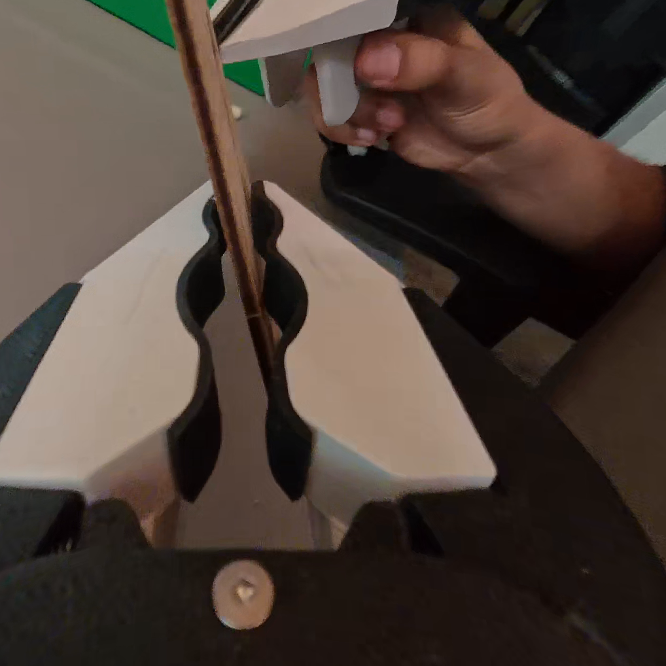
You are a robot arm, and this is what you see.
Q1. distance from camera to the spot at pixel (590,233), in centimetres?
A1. Roughly 33.1 centimetres from the viewpoint.

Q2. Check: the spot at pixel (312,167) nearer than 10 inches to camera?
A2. No

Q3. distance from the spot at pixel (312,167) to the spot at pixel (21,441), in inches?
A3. Straight line: 14.1 inches.

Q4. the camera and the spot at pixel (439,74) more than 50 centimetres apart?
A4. No

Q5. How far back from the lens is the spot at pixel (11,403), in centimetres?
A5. 7.0 centimetres from the camera.

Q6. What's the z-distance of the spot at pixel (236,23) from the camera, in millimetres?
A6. Depth: 139 millimetres.

